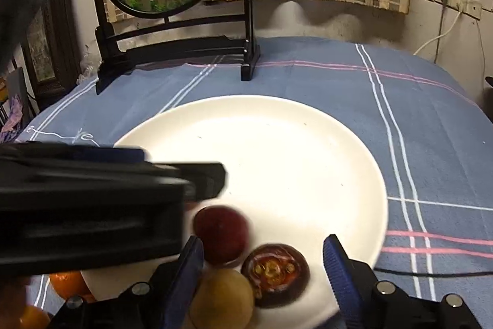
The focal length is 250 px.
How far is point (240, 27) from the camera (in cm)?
95.1
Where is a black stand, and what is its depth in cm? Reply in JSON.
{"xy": [117, 62], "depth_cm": 45.6}
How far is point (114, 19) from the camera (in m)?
0.933
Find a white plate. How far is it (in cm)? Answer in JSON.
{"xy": [304, 180], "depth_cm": 21.4}
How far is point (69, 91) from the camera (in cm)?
111.5
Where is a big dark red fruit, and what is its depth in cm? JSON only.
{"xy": [219, 226], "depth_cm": 14.6}
